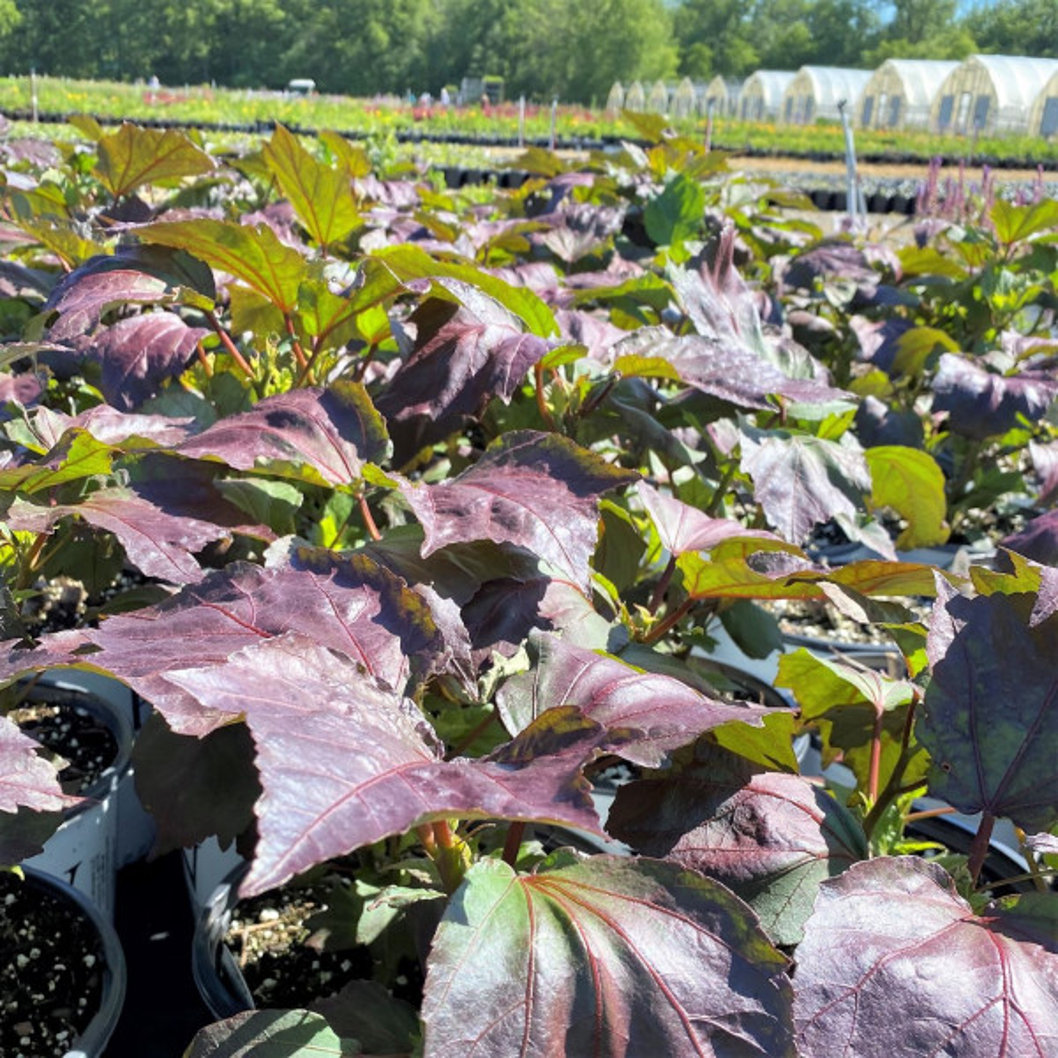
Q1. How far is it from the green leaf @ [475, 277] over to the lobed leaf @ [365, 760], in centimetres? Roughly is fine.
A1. 39 centimetres.

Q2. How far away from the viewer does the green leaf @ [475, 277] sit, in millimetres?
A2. 937 millimetres.

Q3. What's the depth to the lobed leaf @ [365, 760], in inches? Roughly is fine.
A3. 24 inches.

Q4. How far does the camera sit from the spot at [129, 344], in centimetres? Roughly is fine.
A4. 96 centimetres.

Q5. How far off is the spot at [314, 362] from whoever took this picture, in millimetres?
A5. 951 millimetres.

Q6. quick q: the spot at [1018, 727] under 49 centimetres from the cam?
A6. No.

